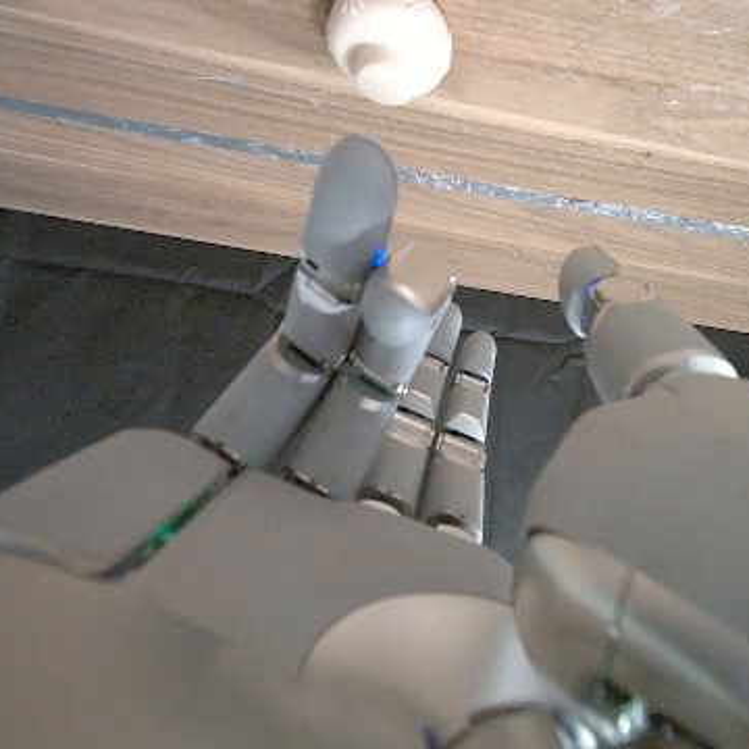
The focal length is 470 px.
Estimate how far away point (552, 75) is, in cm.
21.0
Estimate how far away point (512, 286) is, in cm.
54.0
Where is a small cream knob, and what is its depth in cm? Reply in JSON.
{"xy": [388, 34], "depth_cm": 17.9}
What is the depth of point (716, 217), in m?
0.317
